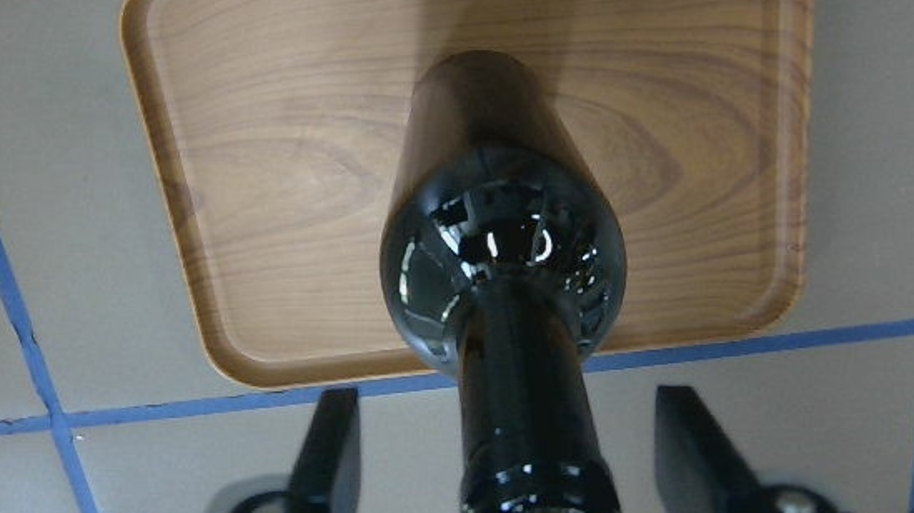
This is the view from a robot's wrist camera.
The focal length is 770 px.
Question: How far left or right, up or down, and forward or back must the fingertips move to reach the tray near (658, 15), in centimeters?
Answer: right 8.4 cm, up 9.7 cm, forward 20.8 cm

